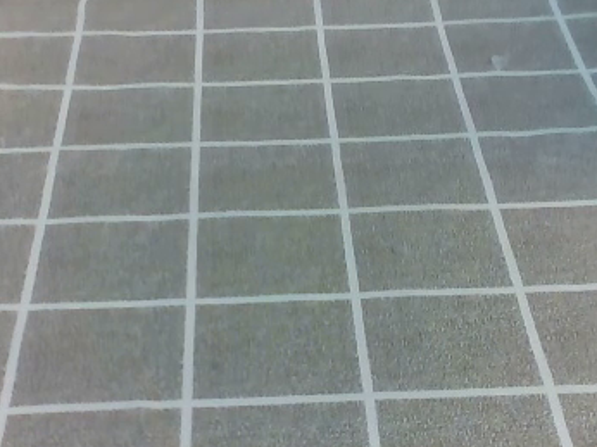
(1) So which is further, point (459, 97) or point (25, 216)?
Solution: Looks like point (459, 97).
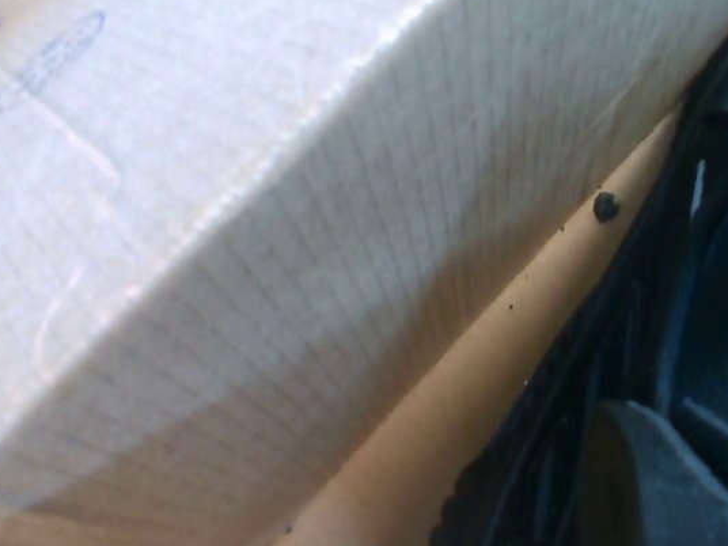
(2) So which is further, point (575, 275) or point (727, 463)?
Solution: Looks like point (575, 275).
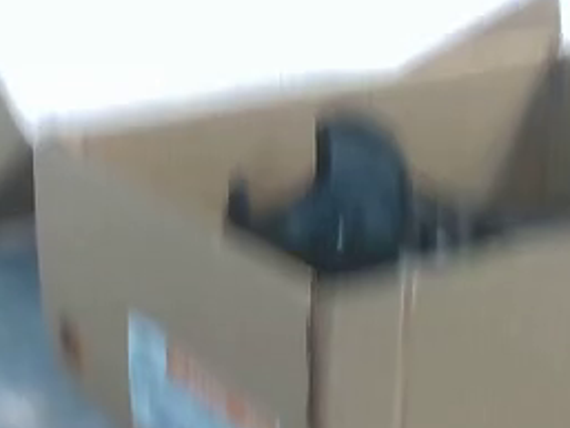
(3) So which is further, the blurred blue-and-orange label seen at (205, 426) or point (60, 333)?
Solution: Looks like point (60, 333).
